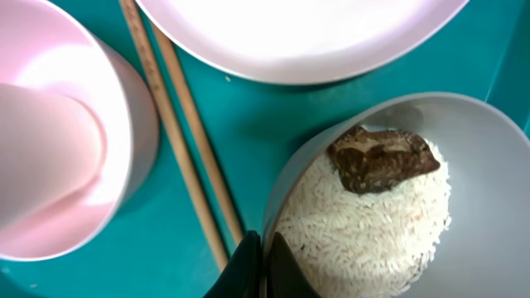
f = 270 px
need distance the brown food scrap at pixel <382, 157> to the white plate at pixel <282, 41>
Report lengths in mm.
77 mm
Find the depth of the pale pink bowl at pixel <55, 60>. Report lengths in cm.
14.6 cm
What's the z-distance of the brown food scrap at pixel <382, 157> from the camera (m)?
0.108 m
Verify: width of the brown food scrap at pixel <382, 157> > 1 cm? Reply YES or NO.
YES
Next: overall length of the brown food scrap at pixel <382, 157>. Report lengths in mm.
37 mm
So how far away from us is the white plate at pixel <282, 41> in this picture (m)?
0.140 m
